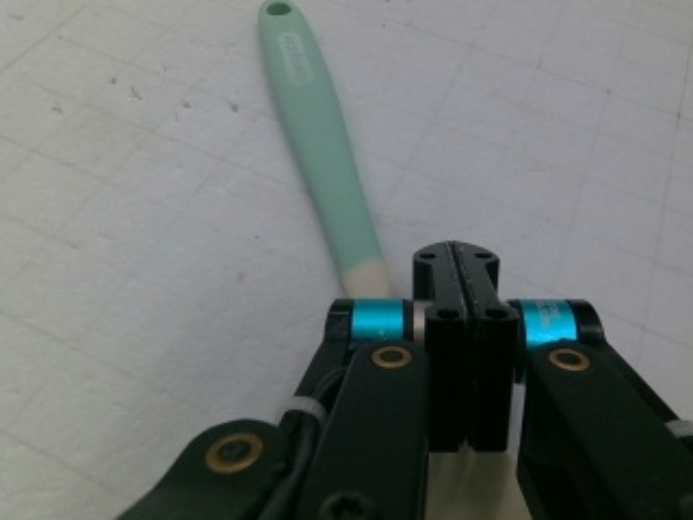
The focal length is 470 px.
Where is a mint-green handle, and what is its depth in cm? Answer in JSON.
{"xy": [295, 63], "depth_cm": 14.4}
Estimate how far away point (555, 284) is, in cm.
11.9
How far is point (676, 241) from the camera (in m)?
0.129
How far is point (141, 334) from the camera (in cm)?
10.6
